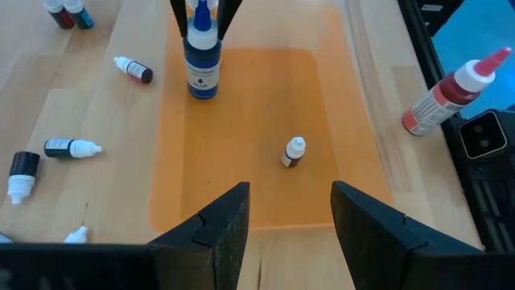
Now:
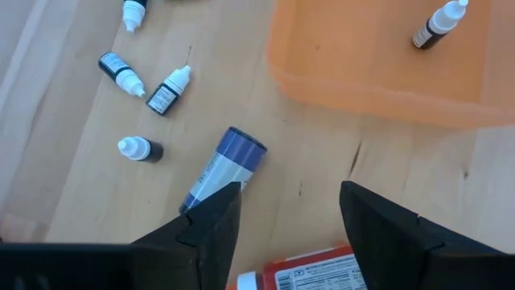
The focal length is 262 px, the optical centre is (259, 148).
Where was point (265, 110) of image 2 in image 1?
hidden
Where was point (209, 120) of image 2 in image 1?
hidden
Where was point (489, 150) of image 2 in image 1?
hidden
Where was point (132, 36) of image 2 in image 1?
[20, 207]
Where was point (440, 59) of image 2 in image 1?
[306, 170]
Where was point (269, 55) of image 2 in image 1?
[165, 197]
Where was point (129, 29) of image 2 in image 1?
[15, 202]
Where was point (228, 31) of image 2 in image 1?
[124, 182]
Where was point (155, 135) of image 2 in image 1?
out of view
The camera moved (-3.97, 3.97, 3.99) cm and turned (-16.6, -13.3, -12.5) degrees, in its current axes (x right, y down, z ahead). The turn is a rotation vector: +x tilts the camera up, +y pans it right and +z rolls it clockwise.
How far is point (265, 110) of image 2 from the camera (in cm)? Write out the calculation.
Same point in image 1: hidden, so can't triangulate
Depth ≈ 22.6 cm
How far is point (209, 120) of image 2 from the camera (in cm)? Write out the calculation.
Same point in image 1: hidden, so can't triangulate
Depth ≈ 22.7 cm
